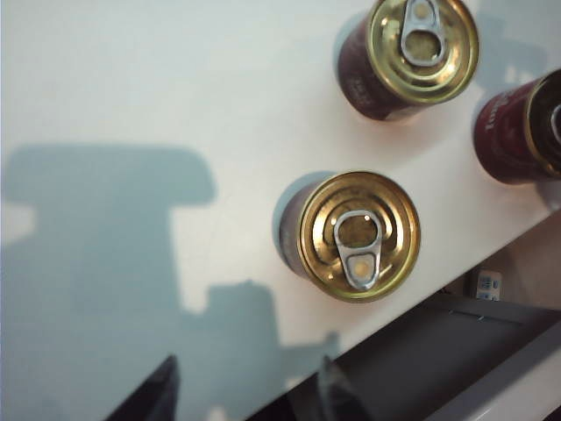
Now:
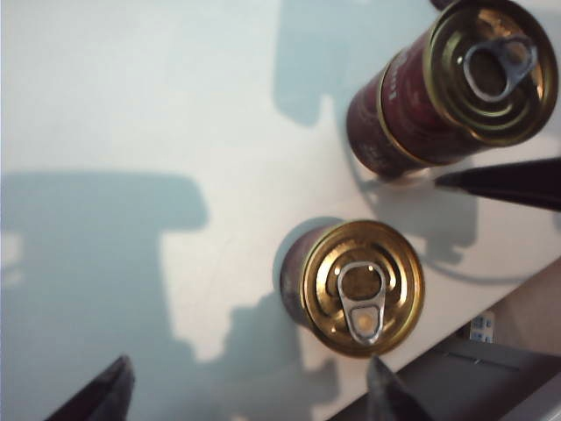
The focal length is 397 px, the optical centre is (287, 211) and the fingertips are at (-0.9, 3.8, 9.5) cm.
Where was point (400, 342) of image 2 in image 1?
[396, 287]
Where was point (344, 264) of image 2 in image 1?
[340, 214]
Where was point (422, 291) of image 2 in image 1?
[418, 238]
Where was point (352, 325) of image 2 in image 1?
[349, 272]
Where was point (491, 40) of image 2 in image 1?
out of view
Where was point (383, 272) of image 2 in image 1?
[379, 221]
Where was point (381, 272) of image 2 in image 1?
[377, 221]
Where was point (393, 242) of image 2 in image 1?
[388, 191]
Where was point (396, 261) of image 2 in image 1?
[392, 210]
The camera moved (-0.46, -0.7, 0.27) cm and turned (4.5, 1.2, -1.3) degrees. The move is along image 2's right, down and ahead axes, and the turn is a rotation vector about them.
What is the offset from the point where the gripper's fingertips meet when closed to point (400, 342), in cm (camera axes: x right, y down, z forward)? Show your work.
In image 1: (396, 287)
Lens distortion: small
Corrected for the turn = (396, 287) rotated by (-4.5, -1.2, 1.3) degrees = (387, 322)
Shift in y = 322 - 342 = -20 px
Pixels from centre = 322 - 211 = 111 px
Depth = (focal length × move down - pixels from centre × move ahead) / shift = (397 × (-0.7) - 111 × 0.27) / (-20) = (-277.9 - 29.97) / (-20) = -307.87 / (-20) = 15.4 cm
Right of the camera = (x - centre x) × depth / focal length = (400 - 287) × 15.4 / 397 = 4.4 cm
Down from the camera = (y - centre y) × depth / focal length = (342 - 211) × 15.4 / 397 = 5.1 cm
Offset = (right, down, depth) - fingertips = (4.4, 5.1, 15.4) - (-0.9, 3.8, 9.5) = (5.3, 1.3, 5.9) cm
Would the fingertips close on that exact spot? no
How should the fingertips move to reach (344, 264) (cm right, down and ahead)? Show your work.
In image 1: (340, 214)
Lens distortion: small
Corrected for the turn = (340, 214) rotated by (-4.5, -1.2, 1.3) degrees = (331, 246)
Shift in y = 246 - 264 = -18 px
Pixels from centre = 246 - 211 = 35 px
Depth = (focal length × move down - pixels from centre × move ahead) / shift = (397 × (-0.7) - 35 × 0.27) / (-18) = (-277.9 - 9.45) / (-18) = -287.35 / (-18) = 16.0 cm
Right of the camera = (x - centre x) × depth / focal length = (344 - 287) × 16.0 / 397 = 2.3 cm
Down from the camera = (y - centre y) × depth / focal length = (264 - 211) × 16.0 / 397 = 2.1 cm
Offset = (right, down, depth) - fingertips = (2.3, 2.1, 16.0) - (-0.9, 3.8, 9.5) = (3.2, -1.7, 6.5) cm
Would the fingertips close on that exact spot? no
